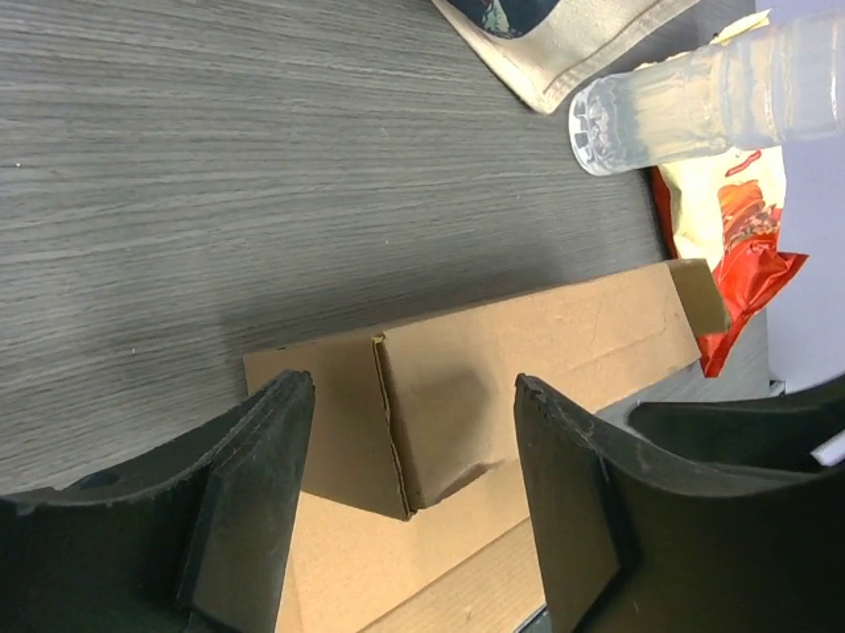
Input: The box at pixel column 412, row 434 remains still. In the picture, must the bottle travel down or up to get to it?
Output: down
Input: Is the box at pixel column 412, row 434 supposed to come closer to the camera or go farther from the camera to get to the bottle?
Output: farther
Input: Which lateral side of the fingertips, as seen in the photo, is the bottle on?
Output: right
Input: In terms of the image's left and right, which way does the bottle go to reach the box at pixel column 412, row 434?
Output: left
